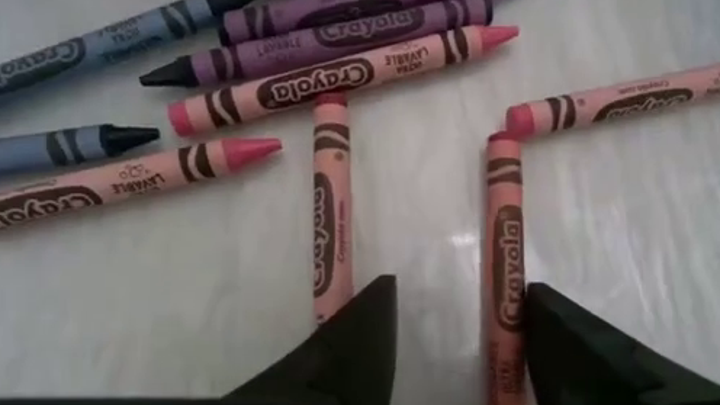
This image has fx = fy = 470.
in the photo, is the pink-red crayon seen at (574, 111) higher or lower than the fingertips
Higher
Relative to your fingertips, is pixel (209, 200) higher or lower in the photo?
Higher
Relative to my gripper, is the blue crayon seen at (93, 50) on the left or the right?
Left
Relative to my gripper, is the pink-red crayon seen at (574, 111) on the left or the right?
Right
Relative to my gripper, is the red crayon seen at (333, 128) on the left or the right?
Left
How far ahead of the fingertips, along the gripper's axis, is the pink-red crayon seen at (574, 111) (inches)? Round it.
1 inch
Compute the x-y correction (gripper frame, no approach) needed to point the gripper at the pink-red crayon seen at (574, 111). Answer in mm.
Right by 31 millimeters, up by 41 millimeters
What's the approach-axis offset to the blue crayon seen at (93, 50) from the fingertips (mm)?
21 millimeters
